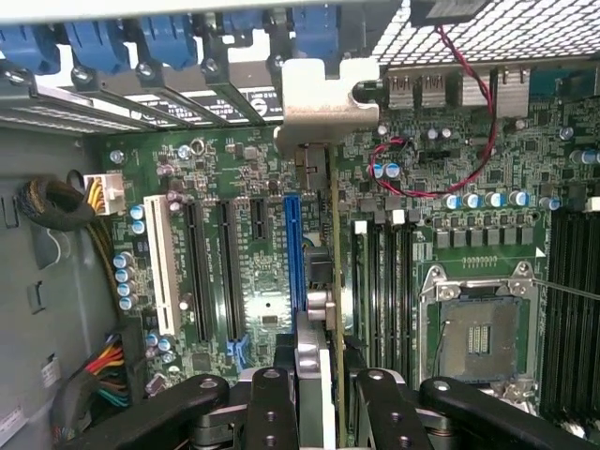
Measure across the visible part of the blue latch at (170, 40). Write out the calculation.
Physical size ≈ 1.2 cm
Edge pixels: (147, 46), (192, 35)
Apparent size = √((192 - 147)² + (46 - 35)²) = 46 px
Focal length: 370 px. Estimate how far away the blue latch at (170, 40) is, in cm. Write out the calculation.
Depth = focal length · physical size / apparent size = 370 · 1.2 / 46 = 9.7 cm
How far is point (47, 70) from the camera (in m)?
0.108
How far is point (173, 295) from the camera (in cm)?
22.9
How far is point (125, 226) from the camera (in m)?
0.231
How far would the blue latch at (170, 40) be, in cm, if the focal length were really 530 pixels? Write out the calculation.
Depth = focal length · physical size / apparent size = 530 · 1.2 / 46 = 13.8 cm
